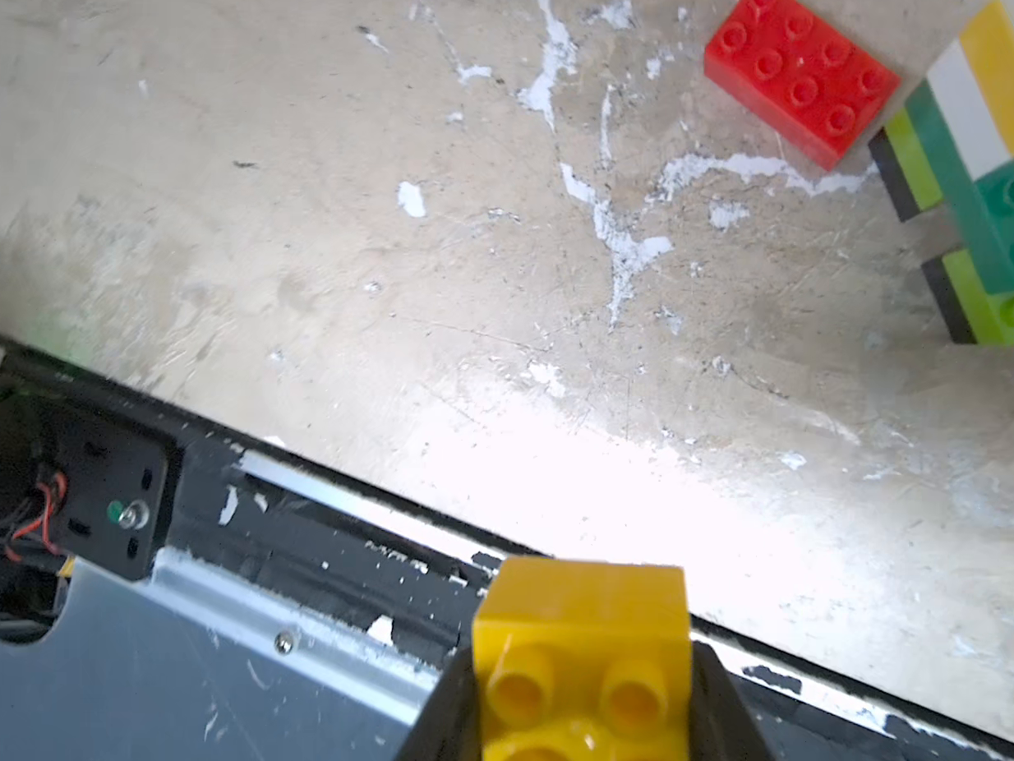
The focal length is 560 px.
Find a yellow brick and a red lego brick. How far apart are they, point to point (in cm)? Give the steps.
Yellow brick: at (582, 628), depth ~ 7.9 cm
Red lego brick: at (812, 84), depth ~ 19.9 cm
Offset in the image plane ~ 15.3 cm
Depth offset = 19.9 - 7.9 = 12.0 cm
Distance = sqrt(offset in the image plane**2 + depth offset**2) = sqrt(15.3**2 + 12.0**2) = 19.4 cm
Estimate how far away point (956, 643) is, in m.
0.214
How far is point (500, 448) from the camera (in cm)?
25.2
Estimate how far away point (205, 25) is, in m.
0.279
